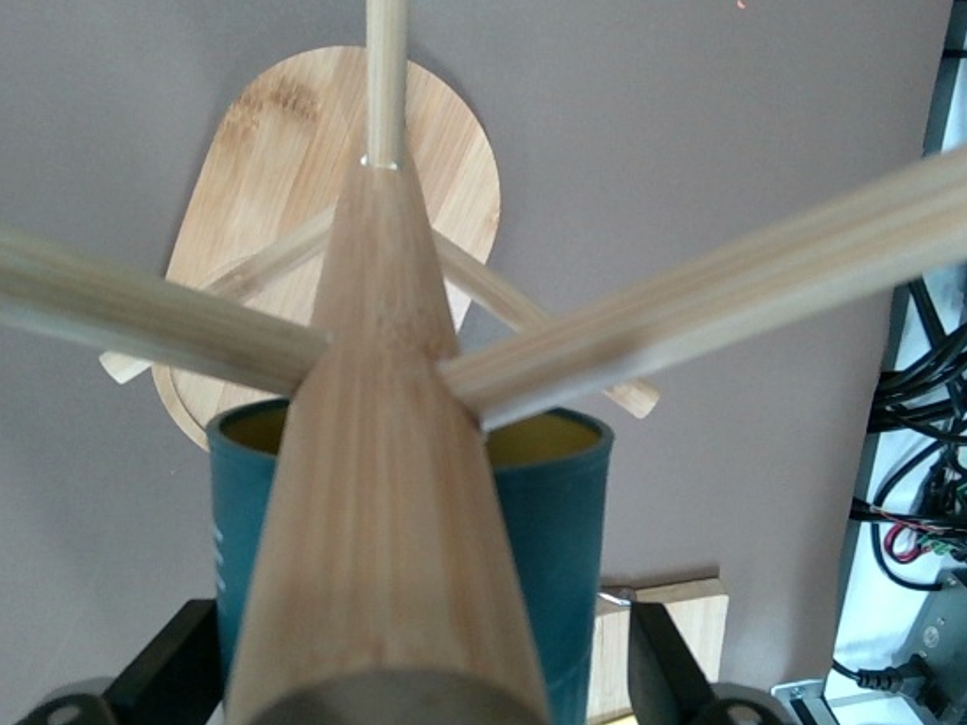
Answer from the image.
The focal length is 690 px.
Prompt: At which pixel can you see the cup, and how far away, in millimeters? If something is missing from the image, reply unknown.
Response: column 579, row 554, 116 mm

